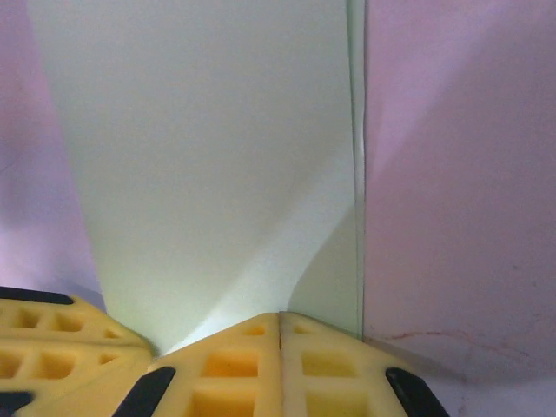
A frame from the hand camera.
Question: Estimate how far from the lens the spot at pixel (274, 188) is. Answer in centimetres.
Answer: 8.4 cm

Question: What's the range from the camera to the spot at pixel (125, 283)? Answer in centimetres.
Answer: 13.0 cm

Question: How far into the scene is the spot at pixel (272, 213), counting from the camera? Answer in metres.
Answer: 0.086 m

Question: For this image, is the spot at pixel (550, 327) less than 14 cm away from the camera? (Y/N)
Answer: Y

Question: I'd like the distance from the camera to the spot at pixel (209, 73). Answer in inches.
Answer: 3.4 in

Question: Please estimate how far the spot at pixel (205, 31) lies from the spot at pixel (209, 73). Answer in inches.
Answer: 0.4 in

